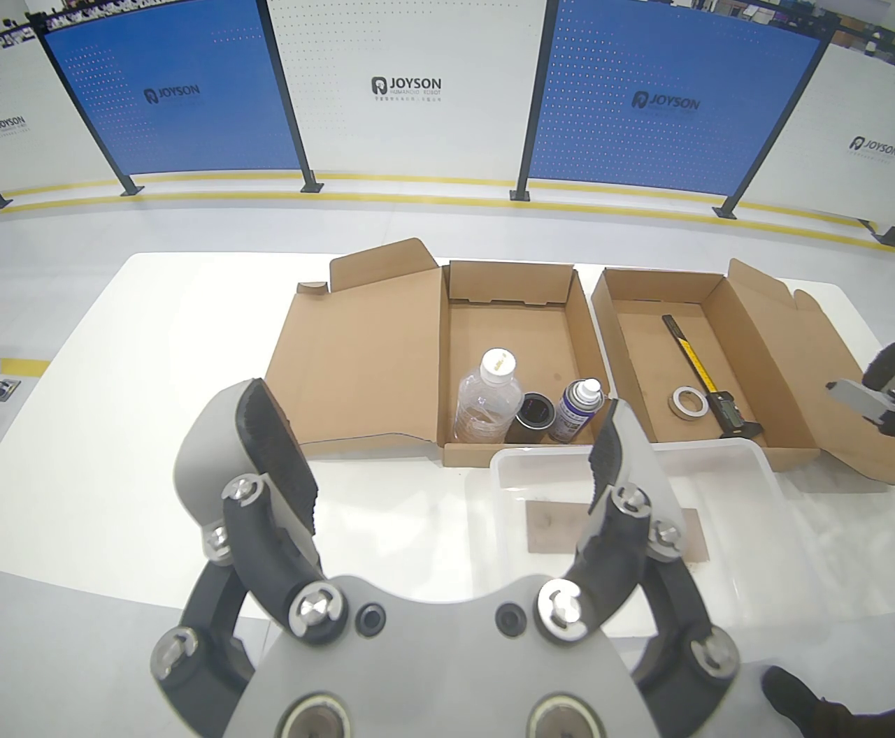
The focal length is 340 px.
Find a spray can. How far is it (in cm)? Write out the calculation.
Position in the image: (579, 403)
Opposite edges: (561, 398), (589, 421)
Size in the image = √((589 − 561)² + (421 − 398)²) = 36 px
True size ≈ 4.0 cm
Distance from the camera = focal length × true size / size in the image = 340 × 4.0 / 36 = 37.8 cm
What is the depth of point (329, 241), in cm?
204.1
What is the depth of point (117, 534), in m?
0.385
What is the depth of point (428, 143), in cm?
210.0
